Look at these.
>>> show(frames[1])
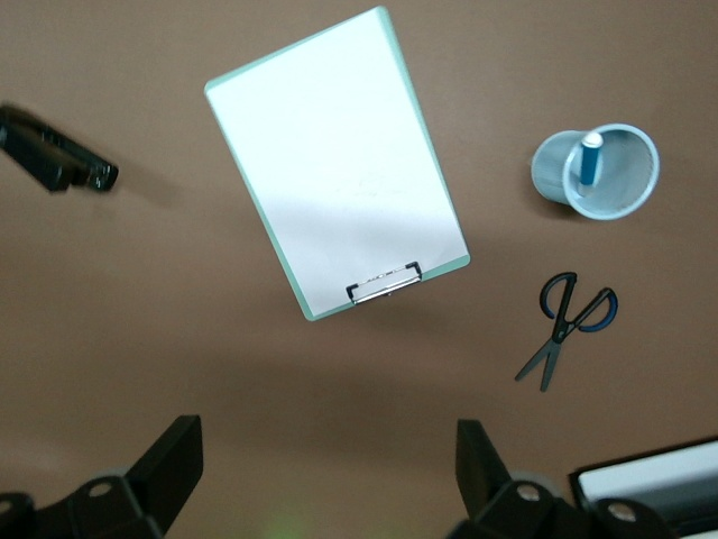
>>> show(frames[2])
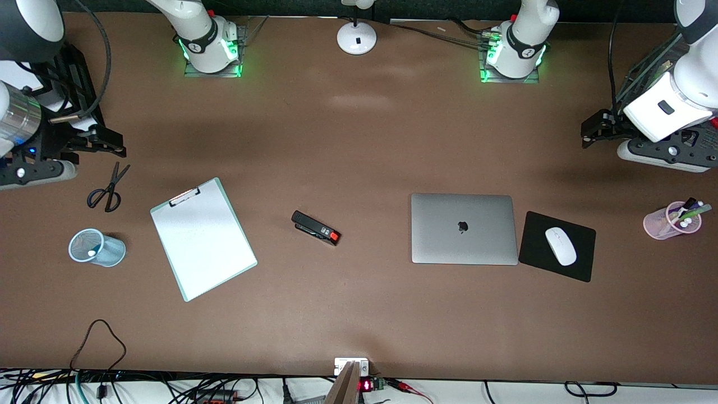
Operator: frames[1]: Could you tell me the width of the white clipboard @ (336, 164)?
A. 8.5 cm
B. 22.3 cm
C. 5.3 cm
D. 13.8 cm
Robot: B
